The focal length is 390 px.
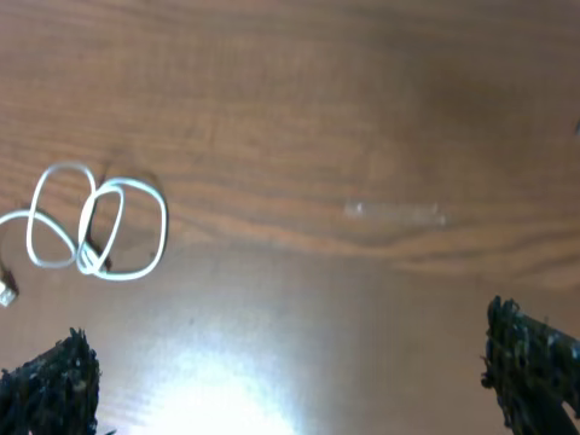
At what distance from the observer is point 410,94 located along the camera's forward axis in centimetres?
34.3

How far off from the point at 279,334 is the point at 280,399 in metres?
0.055

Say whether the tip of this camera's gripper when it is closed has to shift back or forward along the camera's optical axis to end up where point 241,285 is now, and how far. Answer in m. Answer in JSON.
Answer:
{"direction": "forward", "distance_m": 0.249}

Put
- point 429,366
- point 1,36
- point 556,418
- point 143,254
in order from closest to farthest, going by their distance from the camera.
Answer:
point 556,418, point 429,366, point 143,254, point 1,36

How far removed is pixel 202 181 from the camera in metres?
0.353

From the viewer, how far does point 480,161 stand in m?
0.334

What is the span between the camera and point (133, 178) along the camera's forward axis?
1.178 ft

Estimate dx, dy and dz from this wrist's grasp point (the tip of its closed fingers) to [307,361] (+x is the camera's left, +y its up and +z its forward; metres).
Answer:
(-0.018, -0.089, 0.240)

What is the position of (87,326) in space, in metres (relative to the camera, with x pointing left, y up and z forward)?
(0.186, -0.101, 0.353)

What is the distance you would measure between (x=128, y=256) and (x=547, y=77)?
39.7cm

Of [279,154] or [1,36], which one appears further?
[1,36]

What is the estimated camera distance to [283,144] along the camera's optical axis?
350mm

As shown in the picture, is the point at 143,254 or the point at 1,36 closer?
the point at 143,254

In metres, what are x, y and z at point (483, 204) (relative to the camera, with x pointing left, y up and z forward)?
(-0.162, 0.011, 0.332)

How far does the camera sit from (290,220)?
34.4 cm

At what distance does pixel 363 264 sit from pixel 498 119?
0.168 m

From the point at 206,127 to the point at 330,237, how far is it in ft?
0.495

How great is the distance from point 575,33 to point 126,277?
0.444 m

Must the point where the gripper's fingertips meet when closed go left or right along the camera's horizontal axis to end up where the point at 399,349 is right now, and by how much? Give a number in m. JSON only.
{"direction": "right", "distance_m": 0.094}

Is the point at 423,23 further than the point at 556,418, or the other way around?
the point at 423,23

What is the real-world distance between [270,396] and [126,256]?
179 millimetres

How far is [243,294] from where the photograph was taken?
0.343 m

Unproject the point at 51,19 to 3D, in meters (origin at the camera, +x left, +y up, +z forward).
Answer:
(0.238, 0.197, 0.378)

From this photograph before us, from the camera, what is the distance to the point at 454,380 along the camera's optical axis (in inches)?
12.74

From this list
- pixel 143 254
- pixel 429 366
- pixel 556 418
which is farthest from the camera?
pixel 143 254

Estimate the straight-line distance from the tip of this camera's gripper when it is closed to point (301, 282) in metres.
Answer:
0.246

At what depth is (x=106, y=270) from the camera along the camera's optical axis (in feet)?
1.166
